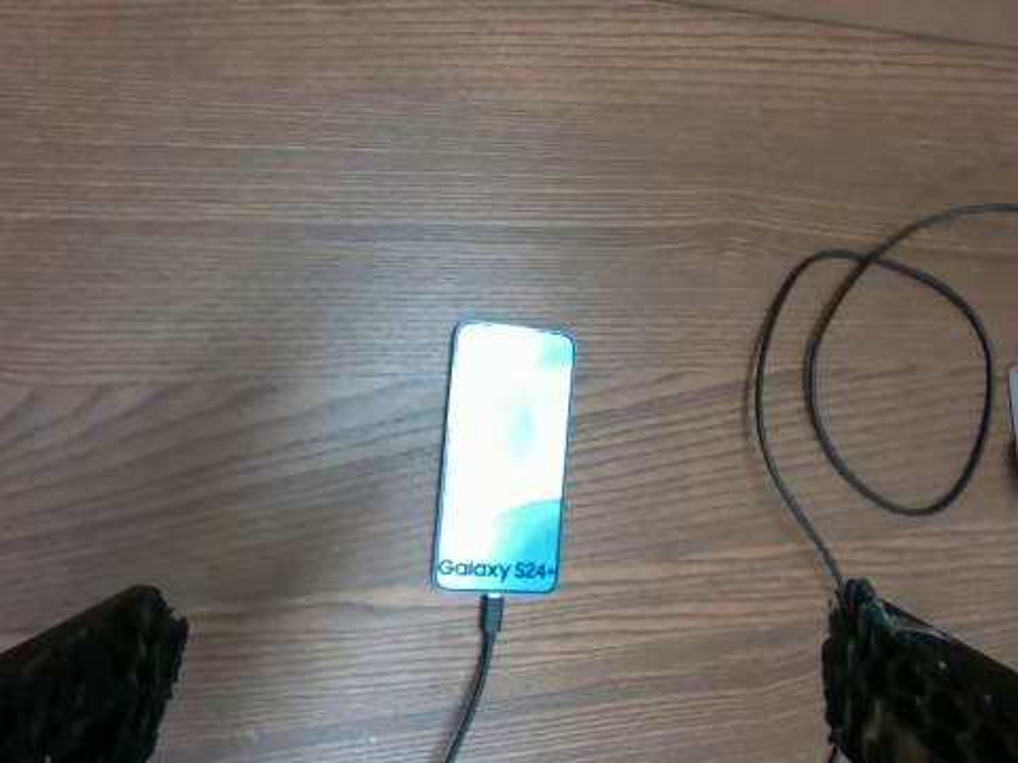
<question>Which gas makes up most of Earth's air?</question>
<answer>Nitrogen</answer>
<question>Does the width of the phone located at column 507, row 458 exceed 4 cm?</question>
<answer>Yes.</answer>
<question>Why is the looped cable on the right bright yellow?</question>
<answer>The looped cable on the right is black, not yellow.</answer>
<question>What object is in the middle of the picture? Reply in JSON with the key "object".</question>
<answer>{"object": "phone"}</answer>
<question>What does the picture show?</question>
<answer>A phone with a bright screen and a cable plugged into it lies on a brown wood-grain surface, with a looped black cable to the right and dark gripper fingers at the lower corners.</answer>
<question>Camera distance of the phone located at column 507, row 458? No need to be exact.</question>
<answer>~41 cm.</answer>
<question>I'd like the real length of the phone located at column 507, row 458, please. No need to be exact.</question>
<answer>~16 cm.</answer>
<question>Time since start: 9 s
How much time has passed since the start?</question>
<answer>9 seconds have passed since the start.</answer>
